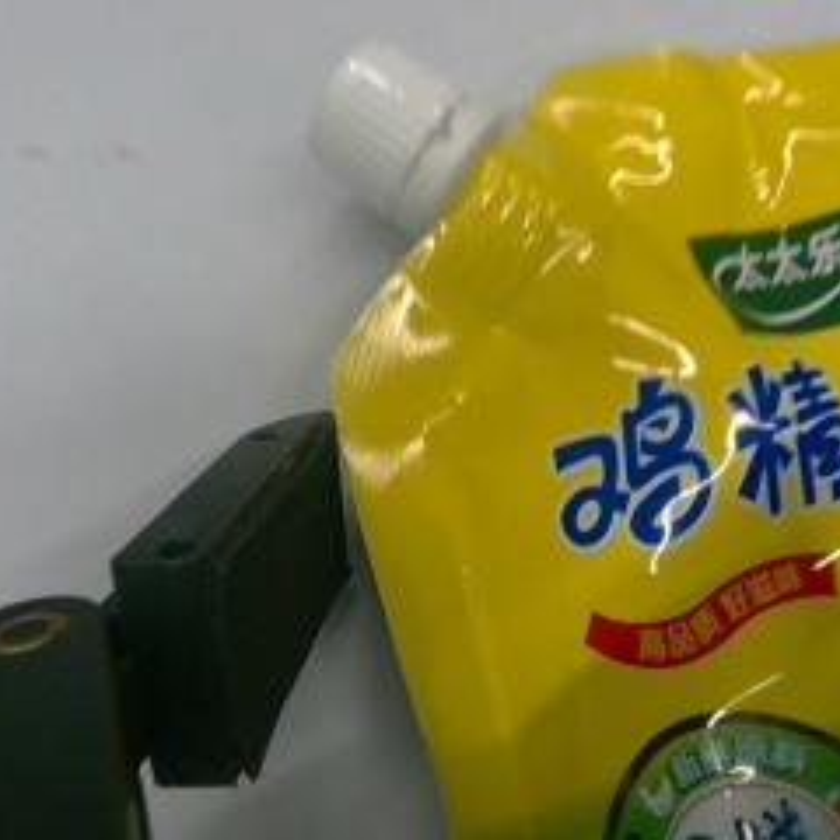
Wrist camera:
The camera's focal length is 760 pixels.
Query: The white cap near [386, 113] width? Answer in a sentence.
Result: The width of the white cap near [386, 113] is 2.3 cm.
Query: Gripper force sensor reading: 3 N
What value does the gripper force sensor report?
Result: 3 N
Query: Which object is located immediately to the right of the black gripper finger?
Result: The yellow pouch
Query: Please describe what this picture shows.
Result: A yellow spouted pouch with Chinese lettering lies on a pale surface, with a dark gripper finger beside it.
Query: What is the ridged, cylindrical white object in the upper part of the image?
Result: A screw cap
